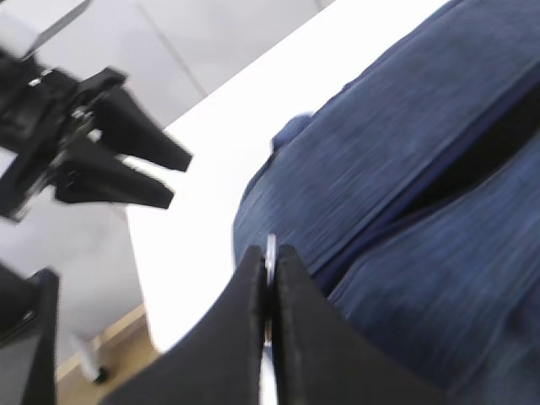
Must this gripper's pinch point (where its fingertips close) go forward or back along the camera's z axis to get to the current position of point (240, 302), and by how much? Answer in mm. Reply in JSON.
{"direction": "back", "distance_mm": 34}

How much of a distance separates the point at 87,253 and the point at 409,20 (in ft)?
3.701

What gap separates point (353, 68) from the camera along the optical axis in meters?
0.585

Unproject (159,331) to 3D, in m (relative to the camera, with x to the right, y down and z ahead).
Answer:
(-0.119, 0.153, 0.441)

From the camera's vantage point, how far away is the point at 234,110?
68.1 cm

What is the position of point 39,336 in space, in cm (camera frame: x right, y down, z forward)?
(-26.6, 17.1, 47.8)

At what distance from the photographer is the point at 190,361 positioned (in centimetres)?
6.7

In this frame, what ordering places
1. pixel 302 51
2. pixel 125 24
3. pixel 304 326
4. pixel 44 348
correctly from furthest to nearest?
pixel 125 24 → pixel 302 51 → pixel 44 348 → pixel 304 326

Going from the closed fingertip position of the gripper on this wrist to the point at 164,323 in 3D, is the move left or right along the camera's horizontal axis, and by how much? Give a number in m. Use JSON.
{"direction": "left", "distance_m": 0.113}

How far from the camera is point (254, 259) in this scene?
0.109m

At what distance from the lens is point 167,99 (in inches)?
43.89

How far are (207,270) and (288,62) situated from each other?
0.395 meters

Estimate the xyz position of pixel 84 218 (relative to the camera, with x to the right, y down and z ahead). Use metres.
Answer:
(-0.550, 0.094, 1.225)

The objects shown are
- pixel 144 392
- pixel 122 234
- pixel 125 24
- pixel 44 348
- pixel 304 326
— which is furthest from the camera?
pixel 122 234

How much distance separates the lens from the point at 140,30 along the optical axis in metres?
0.997

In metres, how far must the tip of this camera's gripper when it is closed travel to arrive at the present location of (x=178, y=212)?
0.467

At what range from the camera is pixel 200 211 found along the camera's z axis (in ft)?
1.792

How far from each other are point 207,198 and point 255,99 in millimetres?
202

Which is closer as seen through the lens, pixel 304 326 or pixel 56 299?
pixel 304 326

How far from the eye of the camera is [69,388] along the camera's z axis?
1461mm

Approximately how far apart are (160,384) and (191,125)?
0.694m

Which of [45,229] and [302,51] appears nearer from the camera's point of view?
[302,51]

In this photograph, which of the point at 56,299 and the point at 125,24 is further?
the point at 125,24

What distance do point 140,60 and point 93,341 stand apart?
1032 millimetres

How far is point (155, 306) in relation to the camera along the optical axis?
46.8cm

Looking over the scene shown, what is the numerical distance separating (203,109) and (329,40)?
24.6cm

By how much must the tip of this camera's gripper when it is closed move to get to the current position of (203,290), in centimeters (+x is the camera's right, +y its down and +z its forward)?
(-7.3, 8.7, 32.9)
